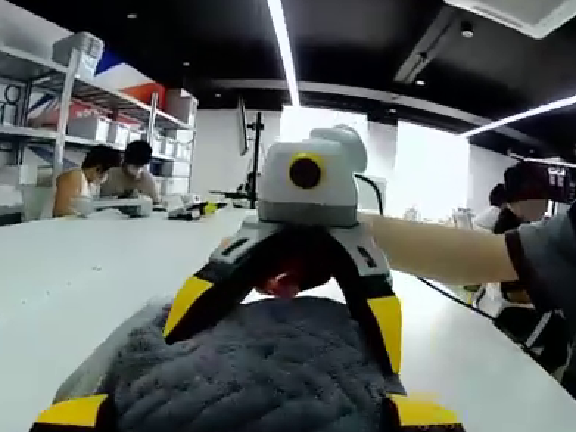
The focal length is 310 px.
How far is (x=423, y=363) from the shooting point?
25.1 centimetres

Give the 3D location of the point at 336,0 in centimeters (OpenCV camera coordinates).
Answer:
(55.4, -227.0, 266.8)

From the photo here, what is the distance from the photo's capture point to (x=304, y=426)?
0.078 metres

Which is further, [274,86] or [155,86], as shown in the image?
[274,86]

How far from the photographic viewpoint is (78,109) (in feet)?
8.796

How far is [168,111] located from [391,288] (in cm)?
538.4

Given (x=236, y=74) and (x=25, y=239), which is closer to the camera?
(x=25, y=239)

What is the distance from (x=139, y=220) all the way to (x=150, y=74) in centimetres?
411.9

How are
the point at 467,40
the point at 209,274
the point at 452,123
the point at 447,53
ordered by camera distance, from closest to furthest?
the point at 209,274 → the point at 467,40 → the point at 447,53 → the point at 452,123

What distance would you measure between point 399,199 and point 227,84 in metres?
3.766

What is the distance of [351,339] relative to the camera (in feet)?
0.456

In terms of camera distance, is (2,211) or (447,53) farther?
(447,53)

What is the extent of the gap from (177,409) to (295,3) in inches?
144.19

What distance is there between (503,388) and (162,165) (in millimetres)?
5109

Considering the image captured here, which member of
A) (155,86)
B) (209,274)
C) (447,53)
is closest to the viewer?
(209,274)

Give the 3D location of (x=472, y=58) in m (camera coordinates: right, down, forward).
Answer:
(2.337, -2.061, 3.060)

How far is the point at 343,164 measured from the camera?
8.54 inches

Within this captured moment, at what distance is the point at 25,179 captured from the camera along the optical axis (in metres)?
1.646

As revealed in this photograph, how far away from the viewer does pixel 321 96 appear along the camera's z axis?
5764 mm

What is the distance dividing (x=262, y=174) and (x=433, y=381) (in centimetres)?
22.3

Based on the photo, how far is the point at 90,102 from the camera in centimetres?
277.0

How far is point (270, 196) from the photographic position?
22.5 centimetres

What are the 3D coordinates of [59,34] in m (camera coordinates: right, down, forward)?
(-2.190, -1.960, 2.107)
